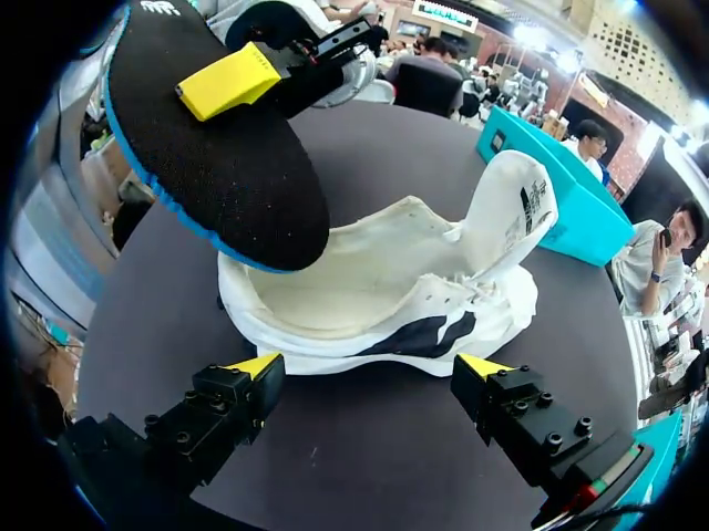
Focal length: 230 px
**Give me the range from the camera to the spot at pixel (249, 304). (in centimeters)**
10.6 cm.

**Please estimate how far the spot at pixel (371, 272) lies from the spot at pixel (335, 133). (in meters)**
0.402 m.

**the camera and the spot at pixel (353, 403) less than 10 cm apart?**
No.

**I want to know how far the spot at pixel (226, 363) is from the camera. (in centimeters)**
16.7 cm.

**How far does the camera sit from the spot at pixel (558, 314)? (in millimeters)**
255 mm.

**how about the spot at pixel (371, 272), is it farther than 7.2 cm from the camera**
Yes.

